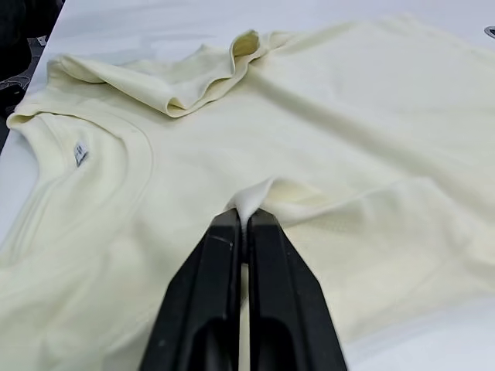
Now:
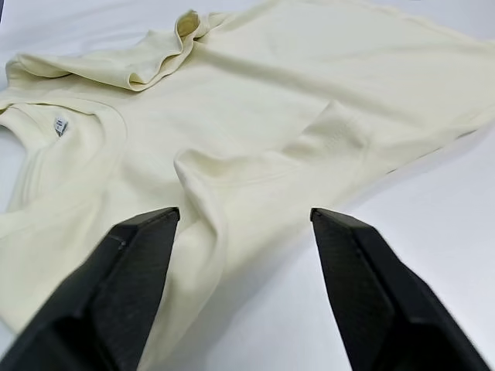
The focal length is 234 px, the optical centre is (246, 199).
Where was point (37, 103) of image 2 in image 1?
[67, 115]
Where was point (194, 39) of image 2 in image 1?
[249, 62]
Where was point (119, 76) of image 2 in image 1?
[157, 98]
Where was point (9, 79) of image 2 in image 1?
[49, 77]
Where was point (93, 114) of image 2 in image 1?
[122, 138]
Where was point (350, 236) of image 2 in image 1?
on the gripper
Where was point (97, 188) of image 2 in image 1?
[100, 246]
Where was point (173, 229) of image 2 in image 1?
on the gripper
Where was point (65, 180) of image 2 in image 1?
[68, 225]
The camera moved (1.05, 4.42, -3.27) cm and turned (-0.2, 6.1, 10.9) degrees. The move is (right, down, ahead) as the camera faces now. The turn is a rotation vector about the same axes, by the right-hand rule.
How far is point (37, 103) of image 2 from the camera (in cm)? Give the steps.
In image 1: (67, 115)
Lens distortion: small
Corrected for the turn = (67, 115) rotated by (0.2, -6.1, -10.9) degrees = (9, 147)
Disparity in y = 147 − 103 = 44 px
Pixels from centre = 147 − 199 = -52 px
Depth = (focal length × move down − pixels from centre × move ahead) / disparity = (234 × 4.42 − (-52) × (-3.27)) / 44 = (1034.28 − 170.04) / 44 = 864.24 / 44 = 19.6 cm
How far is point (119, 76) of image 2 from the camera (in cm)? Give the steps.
In image 1: (157, 98)
Lens distortion: small
Corrected for the turn = (157, 98) rotated by (0.2, -6.1, -10.9) degrees = (108, 114)
Disparity in y = 114 − 76 = 38 px
Pixels from centre = 114 − 199 = -85 px
Depth = (focal length × move down − pixels from centre × move ahead) / disparity = (234 × 4.42 − (-85) × (-3.27)) / 38 = (1034.28 − 277.95) / 38 = 756.33 / 38 = 19.9 cm
